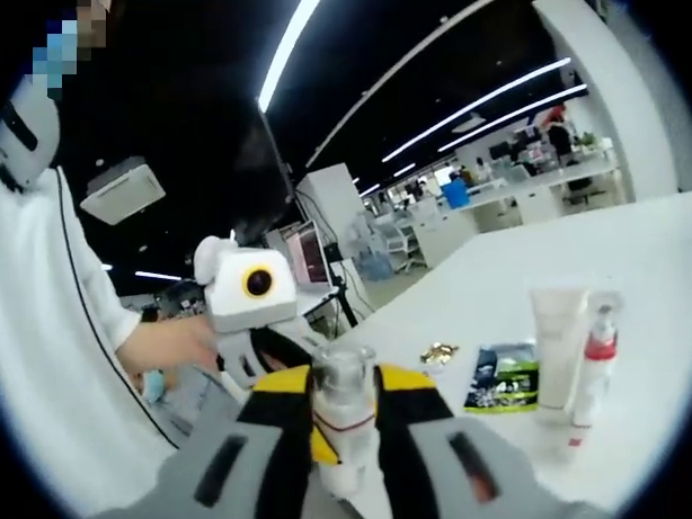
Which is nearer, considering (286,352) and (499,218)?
(286,352)

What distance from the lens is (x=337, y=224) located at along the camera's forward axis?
467.0cm

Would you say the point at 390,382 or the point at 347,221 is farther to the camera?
the point at 347,221

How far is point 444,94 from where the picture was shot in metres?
3.074

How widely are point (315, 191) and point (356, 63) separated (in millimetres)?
2879

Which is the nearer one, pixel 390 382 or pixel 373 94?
pixel 390 382

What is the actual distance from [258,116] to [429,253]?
9.620ft

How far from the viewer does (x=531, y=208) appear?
1711mm

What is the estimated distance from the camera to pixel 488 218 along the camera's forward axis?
2923 millimetres

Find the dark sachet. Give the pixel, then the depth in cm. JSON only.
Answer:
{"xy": [502, 378], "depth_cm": 26.9}

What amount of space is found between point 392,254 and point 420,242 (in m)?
0.857

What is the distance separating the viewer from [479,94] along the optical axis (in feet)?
10.076

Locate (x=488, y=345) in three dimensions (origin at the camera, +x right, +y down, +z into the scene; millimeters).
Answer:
(269, 161, 365)

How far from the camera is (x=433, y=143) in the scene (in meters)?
5.019

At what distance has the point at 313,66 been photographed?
1.908 metres

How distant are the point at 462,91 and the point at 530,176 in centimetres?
197.9

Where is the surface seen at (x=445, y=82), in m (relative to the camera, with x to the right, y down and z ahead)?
(1.586, -2.830, 2.723)

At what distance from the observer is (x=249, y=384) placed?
128 mm
